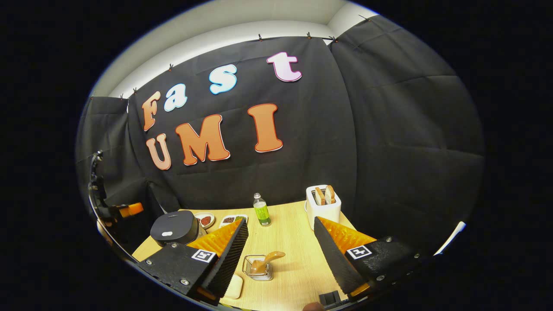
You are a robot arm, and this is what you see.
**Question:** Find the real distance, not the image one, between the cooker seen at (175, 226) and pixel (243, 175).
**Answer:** 553 millimeters.

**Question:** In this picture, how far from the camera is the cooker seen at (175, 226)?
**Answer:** 370 millimeters.

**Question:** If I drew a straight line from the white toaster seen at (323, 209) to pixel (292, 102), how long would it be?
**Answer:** 668 millimeters.

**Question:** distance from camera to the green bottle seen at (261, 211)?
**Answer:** 612 millimeters.

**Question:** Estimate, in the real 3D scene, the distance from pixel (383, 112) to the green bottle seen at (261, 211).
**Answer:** 852 millimeters.

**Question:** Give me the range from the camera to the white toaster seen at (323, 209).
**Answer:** 458 millimeters.

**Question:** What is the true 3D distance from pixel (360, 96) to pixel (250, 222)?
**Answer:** 1068 millimeters.

